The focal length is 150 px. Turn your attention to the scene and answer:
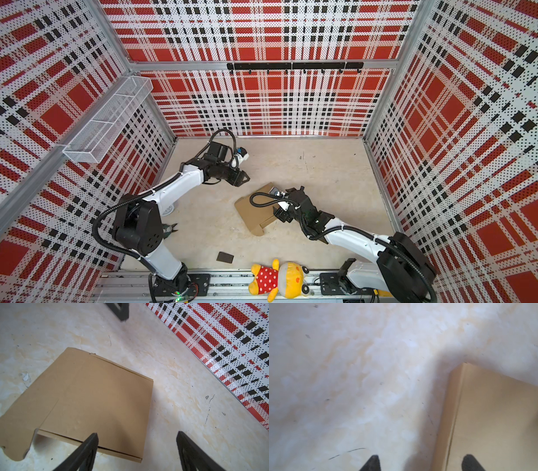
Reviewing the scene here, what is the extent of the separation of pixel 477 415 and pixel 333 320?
0.250 meters

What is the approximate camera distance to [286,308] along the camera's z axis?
0.241 metres

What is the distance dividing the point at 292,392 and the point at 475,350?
29.0 cm

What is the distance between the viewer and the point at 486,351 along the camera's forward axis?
247 mm

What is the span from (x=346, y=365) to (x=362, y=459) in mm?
130

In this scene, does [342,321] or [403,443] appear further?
[342,321]

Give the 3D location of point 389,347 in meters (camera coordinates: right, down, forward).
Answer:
(-0.020, -0.061, 0.240)

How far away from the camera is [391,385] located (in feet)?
0.762

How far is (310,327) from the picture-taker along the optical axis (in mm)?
239

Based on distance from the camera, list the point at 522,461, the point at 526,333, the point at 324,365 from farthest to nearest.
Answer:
the point at 526,333, the point at 324,365, the point at 522,461

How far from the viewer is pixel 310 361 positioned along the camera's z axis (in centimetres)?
23.3

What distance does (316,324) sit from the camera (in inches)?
9.45

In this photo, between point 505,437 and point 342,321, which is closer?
point 505,437

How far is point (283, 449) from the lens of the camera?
0.217 m

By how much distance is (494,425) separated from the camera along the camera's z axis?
179 millimetres

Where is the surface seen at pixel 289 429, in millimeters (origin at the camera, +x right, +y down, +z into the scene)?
(-149, 52, 220)

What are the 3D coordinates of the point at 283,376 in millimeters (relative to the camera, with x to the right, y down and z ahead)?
(-165, -15, 229)

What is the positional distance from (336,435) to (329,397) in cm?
5.0

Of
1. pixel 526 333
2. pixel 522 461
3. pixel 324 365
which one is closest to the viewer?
pixel 522 461

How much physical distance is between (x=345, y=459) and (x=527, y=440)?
245mm

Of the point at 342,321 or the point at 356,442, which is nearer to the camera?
the point at 356,442

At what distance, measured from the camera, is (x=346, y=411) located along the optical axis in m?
0.225

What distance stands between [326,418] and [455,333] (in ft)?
0.786
